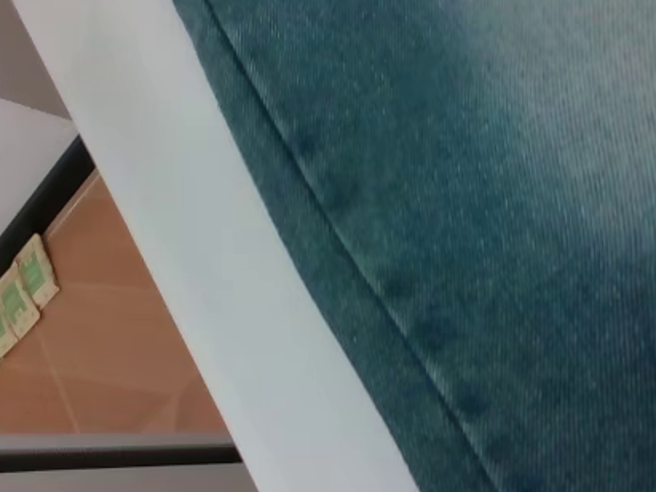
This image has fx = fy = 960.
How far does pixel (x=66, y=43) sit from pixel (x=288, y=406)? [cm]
16.2 centimetres.

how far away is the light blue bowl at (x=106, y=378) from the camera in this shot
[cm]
This image doesn't seem to have a light blue bowl in it.

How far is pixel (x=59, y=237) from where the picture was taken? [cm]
152.4 centimetres.

